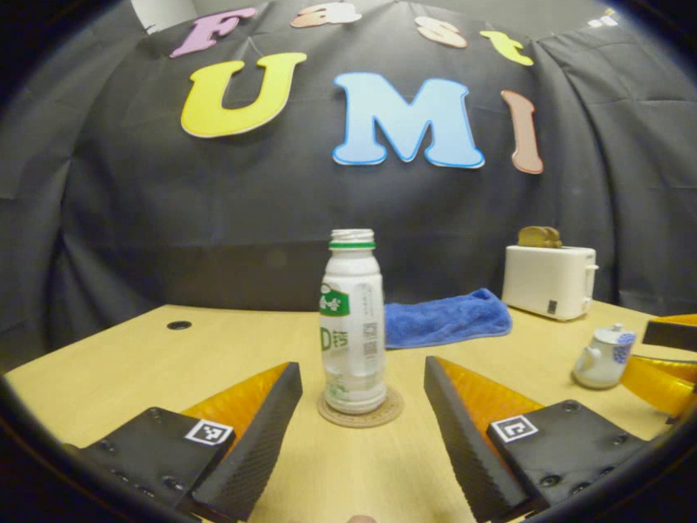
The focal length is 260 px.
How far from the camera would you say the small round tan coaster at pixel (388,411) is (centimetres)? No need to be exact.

24 cm

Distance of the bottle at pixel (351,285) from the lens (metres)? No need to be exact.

0.23 m

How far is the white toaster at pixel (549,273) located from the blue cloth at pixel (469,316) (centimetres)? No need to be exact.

23 cm

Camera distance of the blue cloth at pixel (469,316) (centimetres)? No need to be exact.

47 cm

